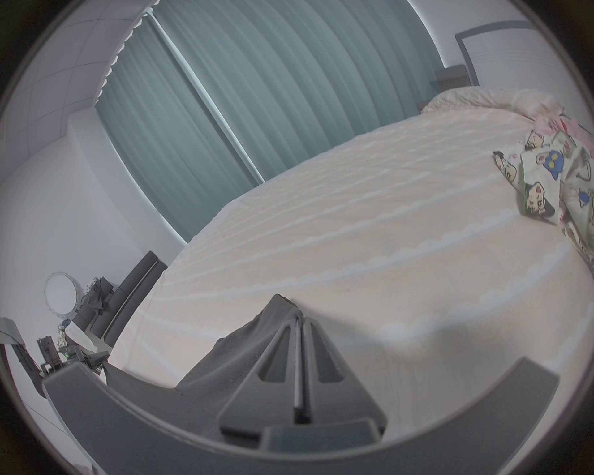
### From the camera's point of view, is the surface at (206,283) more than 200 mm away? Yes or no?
yes

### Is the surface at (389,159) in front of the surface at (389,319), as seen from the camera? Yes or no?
no

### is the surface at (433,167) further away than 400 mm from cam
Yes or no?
no

